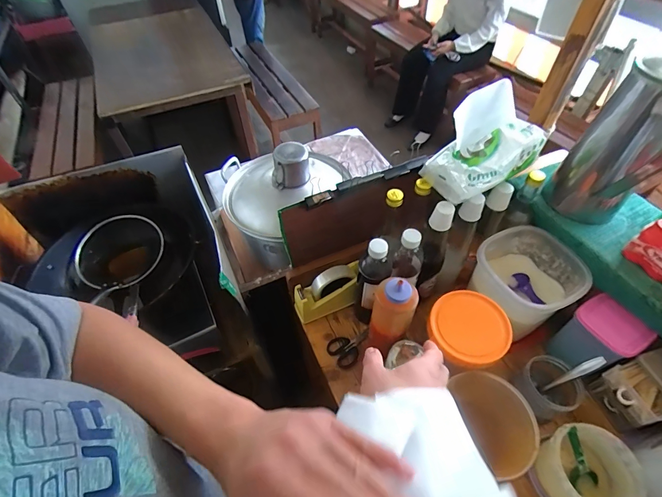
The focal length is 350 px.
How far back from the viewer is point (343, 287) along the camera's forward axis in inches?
28.58

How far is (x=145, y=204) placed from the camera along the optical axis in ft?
2.81

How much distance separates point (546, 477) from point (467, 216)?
416 millimetres

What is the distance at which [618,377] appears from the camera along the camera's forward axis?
563 mm

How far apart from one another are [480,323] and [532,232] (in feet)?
0.81

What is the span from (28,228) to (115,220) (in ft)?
0.59

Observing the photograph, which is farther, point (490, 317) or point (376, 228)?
point (376, 228)

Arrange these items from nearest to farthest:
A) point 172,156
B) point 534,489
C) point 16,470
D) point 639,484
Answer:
1. point 16,470
2. point 639,484
3. point 534,489
4. point 172,156

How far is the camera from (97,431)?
0.25m

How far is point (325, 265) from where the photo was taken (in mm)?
731

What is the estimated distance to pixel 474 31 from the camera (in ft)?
6.76

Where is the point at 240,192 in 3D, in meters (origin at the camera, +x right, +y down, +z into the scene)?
(-0.229, -0.142, 0.880)

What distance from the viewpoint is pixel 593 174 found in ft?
1.97

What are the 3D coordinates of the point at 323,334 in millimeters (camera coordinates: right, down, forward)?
(-15, 184, 744)

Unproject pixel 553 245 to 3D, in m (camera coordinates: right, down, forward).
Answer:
(0.412, -0.006, 0.643)

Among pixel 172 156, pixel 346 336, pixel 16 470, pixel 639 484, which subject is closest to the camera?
pixel 16 470

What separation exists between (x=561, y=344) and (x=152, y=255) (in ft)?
3.04

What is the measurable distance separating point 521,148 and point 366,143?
2.522ft

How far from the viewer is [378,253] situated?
0.58 meters

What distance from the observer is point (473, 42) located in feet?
6.89

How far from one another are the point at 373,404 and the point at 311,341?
449 mm

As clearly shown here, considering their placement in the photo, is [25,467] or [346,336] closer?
[25,467]

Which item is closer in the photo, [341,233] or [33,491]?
[33,491]
